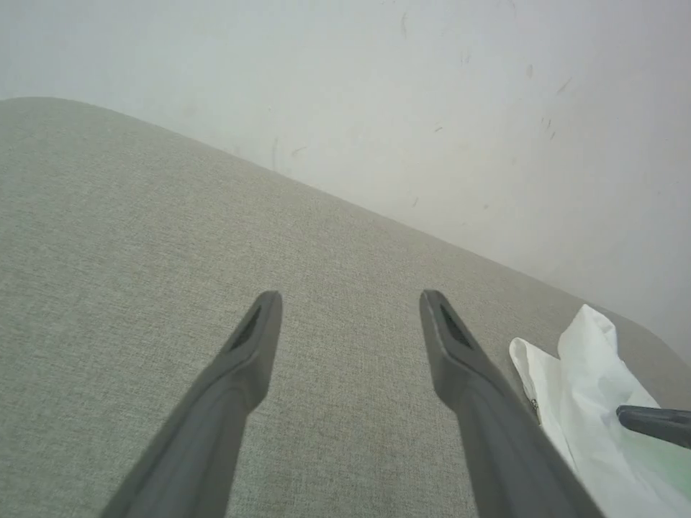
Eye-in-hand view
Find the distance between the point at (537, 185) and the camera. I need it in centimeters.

60.6 centimeters

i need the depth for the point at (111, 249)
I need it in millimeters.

240 millimeters

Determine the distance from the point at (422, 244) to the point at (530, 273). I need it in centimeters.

41.1 centimeters

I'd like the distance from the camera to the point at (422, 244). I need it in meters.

0.432 meters

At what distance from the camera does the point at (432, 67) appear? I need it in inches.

20.1 inches

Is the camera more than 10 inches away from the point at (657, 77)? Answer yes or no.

yes

